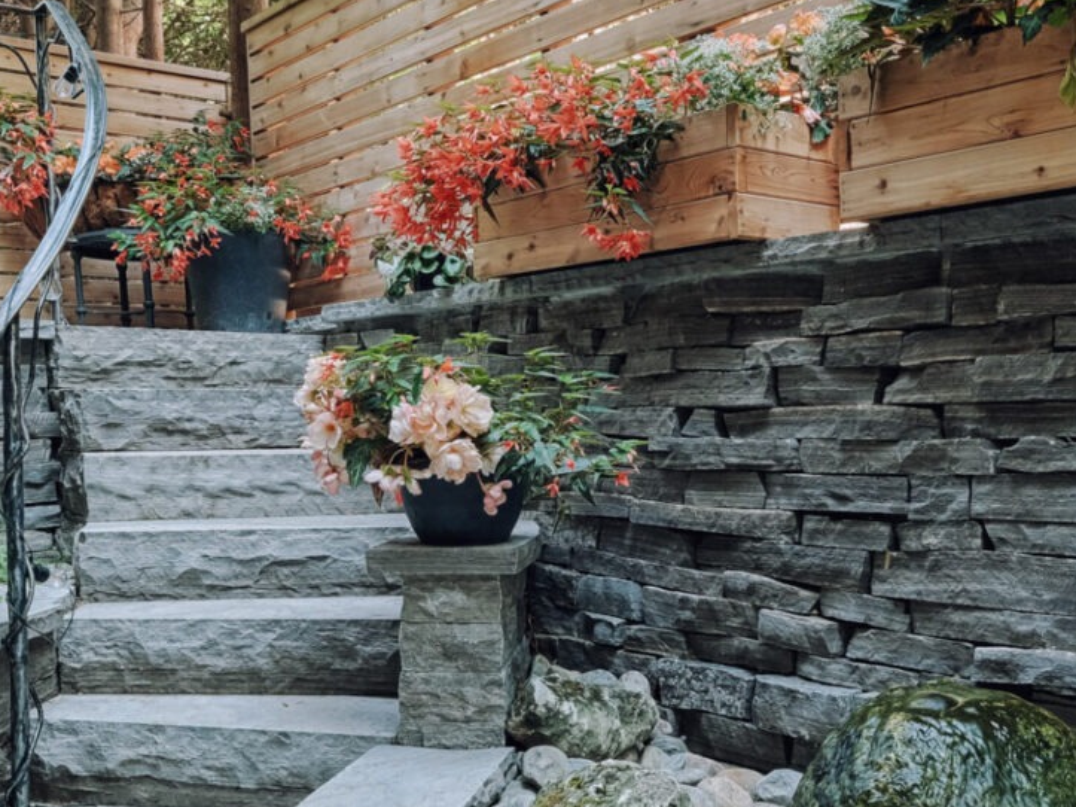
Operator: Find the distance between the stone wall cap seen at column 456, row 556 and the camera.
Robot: 2.80 meters
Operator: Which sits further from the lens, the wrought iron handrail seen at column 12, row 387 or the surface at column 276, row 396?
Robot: The surface at column 276, row 396
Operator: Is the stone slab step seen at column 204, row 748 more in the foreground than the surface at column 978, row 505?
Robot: No
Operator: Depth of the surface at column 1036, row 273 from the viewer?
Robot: 2.38 meters
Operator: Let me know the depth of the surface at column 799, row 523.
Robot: 2.76 meters
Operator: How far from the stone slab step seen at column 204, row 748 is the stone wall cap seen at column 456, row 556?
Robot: 0.70 meters
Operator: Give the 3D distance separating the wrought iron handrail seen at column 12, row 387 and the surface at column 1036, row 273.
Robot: 2.09 meters
